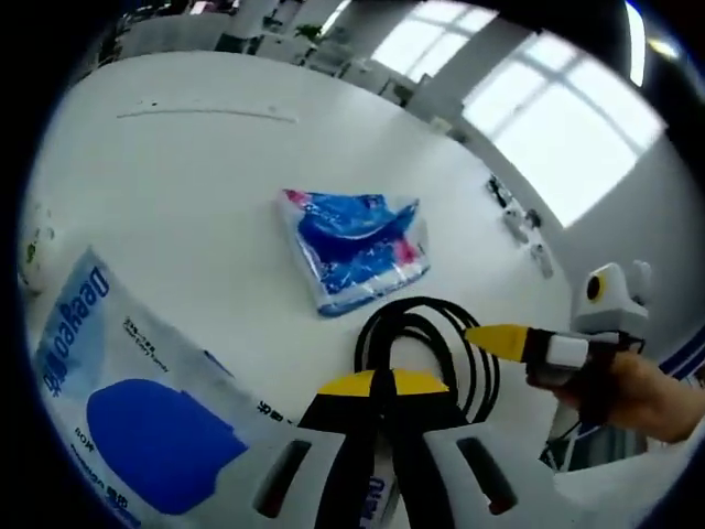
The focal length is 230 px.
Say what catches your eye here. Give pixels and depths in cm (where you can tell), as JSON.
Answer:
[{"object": "paper cup", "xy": [31, 237]}, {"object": "blue tissue packet", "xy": [358, 245], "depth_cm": 18.5}, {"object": "white table", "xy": [187, 165], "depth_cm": 14.3}]

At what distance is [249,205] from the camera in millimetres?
163

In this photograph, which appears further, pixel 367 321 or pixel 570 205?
pixel 570 205

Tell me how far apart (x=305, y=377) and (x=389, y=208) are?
21.2cm

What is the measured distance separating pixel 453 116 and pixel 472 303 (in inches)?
55.32

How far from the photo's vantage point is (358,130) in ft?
1.264

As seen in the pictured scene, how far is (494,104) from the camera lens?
1.749 meters

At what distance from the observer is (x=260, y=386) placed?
0.104 meters

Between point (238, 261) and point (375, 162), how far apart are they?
27.2 cm

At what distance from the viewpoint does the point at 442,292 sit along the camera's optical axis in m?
0.239

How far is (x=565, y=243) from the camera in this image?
1.494 metres

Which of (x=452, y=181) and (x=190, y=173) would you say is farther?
(x=452, y=181)

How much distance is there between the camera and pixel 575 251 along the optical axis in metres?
1.430

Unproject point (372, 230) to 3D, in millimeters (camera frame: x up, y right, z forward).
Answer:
(33, -2, 185)

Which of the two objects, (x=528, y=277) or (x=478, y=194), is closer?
(x=528, y=277)

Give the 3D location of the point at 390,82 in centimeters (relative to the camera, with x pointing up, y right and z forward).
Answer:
(240.7, 19.5, 225.0)

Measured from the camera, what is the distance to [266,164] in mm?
199

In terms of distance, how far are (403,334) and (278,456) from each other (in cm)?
14.1
